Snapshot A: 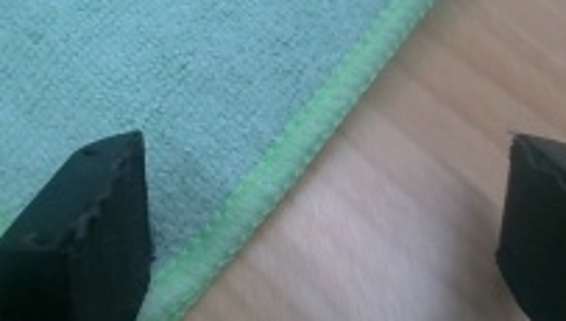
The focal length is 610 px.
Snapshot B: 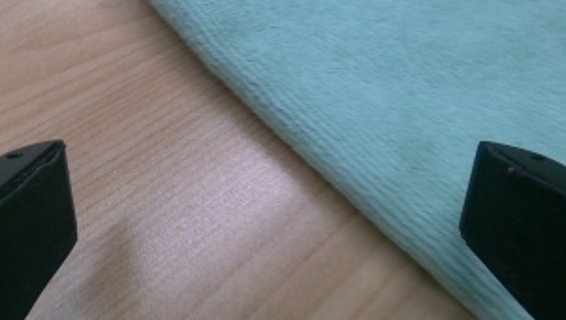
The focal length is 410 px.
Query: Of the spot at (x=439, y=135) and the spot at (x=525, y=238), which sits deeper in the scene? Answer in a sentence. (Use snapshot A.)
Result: The spot at (x=439, y=135) sits farther back.
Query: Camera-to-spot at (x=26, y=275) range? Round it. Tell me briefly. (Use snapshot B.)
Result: 7 cm, roughly.
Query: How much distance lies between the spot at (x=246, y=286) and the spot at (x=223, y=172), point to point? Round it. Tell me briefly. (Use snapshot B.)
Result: roughly 3 cm
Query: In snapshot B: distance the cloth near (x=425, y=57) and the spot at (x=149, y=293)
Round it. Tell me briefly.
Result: Close to 11 cm.
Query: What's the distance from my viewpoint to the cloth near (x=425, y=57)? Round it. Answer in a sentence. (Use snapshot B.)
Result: The camera is 14 cm from the cloth near (x=425, y=57).
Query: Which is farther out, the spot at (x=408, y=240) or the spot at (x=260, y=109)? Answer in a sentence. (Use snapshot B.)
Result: I'd go with the spot at (x=260, y=109).
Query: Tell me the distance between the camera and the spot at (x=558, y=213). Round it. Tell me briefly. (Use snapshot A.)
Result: Around 8 cm.
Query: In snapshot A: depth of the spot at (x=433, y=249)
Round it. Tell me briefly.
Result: 11 cm.
